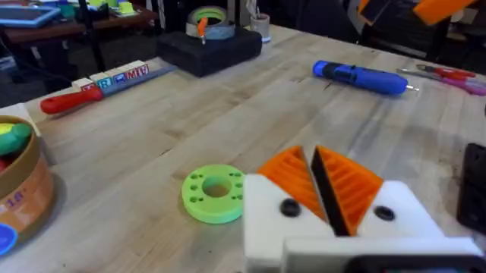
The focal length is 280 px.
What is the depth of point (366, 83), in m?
0.617
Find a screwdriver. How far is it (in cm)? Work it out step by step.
Position in the image: (361, 77)
Opposite edges: (312, 68), (406, 87)
Span in the image = sqrt((406 - 312)**2 + (87 - 68)**2) = 96 px
Real span ~ 20.6 cm
Distance = focal length * real span / span in the image = 280 * 20.6 / 96 = 60.1 cm
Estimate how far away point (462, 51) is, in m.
1.539
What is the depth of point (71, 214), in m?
0.334
